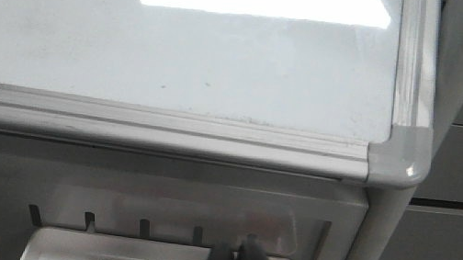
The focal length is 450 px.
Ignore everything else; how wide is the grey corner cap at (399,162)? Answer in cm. 3.2
